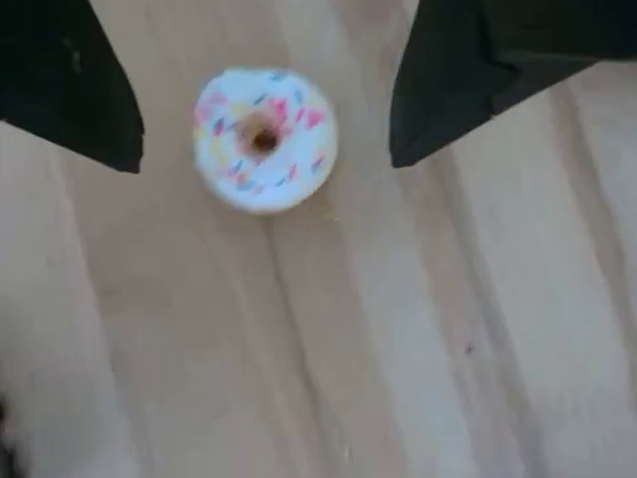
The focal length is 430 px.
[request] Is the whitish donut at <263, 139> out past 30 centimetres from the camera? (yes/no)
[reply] No
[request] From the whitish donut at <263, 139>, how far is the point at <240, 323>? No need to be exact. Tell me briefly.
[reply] Best guess: 7 centimetres.
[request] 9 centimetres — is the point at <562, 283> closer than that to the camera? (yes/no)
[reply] No
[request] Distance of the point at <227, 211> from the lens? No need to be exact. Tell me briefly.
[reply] About 16 centimetres.
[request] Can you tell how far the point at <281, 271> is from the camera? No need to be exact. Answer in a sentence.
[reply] The depth is 16 centimetres.
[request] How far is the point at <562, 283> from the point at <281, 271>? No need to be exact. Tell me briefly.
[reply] Roughly 10 centimetres.
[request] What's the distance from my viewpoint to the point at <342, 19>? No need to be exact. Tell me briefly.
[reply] Maybe 16 centimetres.
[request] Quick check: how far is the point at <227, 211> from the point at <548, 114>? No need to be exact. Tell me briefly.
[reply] ~12 centimetres
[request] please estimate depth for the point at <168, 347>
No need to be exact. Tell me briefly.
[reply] 16 centimetres from the camera.
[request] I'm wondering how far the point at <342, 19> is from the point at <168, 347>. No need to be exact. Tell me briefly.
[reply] Best guess: 14 centimetres.
